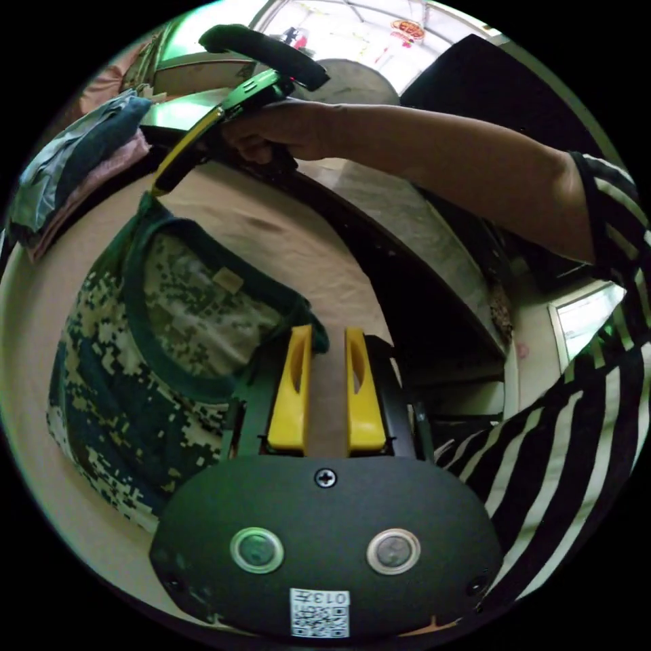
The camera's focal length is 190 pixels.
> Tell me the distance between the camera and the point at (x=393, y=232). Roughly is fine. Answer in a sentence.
The estimated depth of the point at (x=393, y=232) from the camera is 369 mm.
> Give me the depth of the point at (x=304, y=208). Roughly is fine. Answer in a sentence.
Seen from the camera, the point at (x=304, y=208) lies at a depth of 341 mm.
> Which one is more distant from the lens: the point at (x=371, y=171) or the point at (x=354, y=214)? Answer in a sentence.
Of the two, the point at (x=371, y=171) and the point at (x=354, y=214), the farther is the point at (x=371, y=171).
